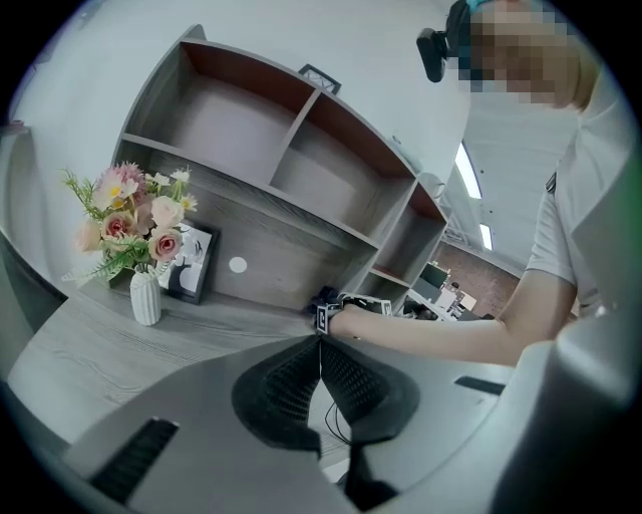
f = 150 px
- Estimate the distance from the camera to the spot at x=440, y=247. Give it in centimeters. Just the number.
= 388.6
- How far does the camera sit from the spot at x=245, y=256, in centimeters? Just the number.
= 39.8
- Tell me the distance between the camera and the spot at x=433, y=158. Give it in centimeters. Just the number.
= 46.7
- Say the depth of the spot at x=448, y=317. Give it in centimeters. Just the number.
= 153.9
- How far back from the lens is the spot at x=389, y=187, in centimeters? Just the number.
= 40.3
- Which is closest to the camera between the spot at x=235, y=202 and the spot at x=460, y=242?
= spot at x=235, y=202
